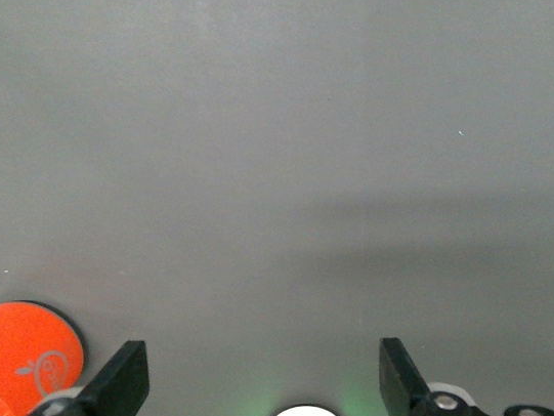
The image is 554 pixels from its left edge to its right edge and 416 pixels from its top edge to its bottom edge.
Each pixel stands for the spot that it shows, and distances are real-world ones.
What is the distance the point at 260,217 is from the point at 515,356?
0.482 meters

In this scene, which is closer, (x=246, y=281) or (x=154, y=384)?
(x=246, y=281)

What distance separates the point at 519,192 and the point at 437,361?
0.995ft

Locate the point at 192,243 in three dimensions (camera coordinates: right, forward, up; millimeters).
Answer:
(-130, 613, -54)

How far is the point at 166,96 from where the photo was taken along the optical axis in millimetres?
554

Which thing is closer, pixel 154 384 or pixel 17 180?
pixel 17 180

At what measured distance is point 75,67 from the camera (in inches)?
21.65

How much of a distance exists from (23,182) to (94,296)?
20.4cm

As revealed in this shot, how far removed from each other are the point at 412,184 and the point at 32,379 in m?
0.595

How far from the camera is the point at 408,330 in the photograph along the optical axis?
63.5 cm

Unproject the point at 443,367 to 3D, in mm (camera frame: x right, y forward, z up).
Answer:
(281, 650, -268)

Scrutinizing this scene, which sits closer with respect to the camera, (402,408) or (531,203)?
(402,408)

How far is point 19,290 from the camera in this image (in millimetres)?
650

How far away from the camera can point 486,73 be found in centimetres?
52.4

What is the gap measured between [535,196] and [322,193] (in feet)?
1.026

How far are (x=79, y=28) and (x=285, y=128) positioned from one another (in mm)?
303

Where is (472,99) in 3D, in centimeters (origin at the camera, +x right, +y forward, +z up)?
(26.8, 53.5, 14.8)

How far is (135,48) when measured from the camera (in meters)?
0.539

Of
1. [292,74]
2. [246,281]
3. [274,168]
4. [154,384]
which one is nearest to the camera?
[292,74]

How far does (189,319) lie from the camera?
0.649 m

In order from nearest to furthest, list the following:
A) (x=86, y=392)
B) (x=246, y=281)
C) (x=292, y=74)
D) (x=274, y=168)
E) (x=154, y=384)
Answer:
(x=86, y=392)
(x=292, y=74)
(x=274, y=168)
(x=246, y=281)
(x=154, y=384)

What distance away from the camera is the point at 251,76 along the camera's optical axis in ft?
1.775

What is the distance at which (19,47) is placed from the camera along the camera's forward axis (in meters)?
0.547
